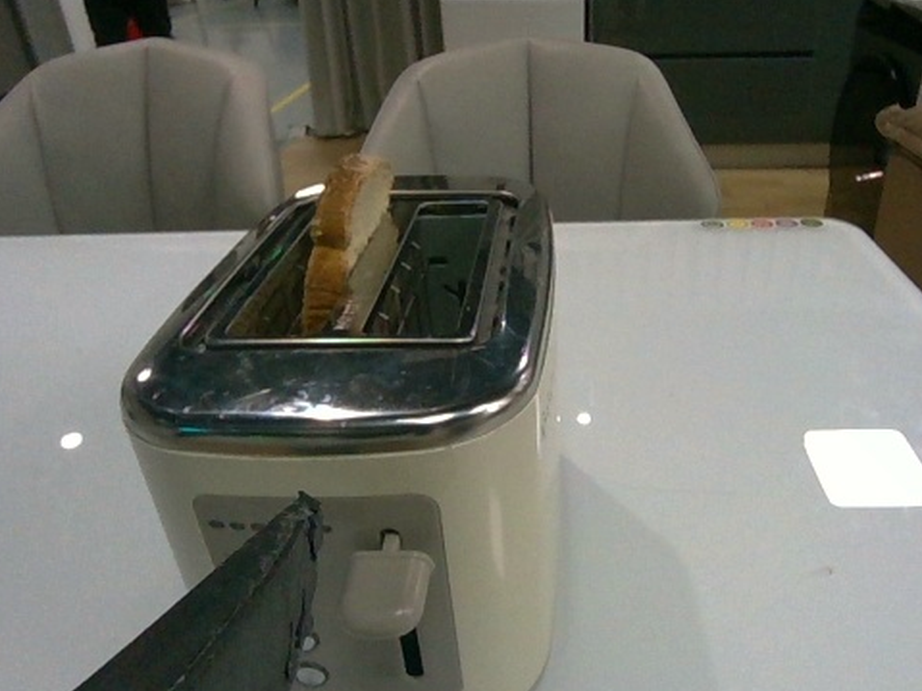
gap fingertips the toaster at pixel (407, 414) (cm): 15.2
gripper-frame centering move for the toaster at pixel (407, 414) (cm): left: 5.1 and down: 7.4
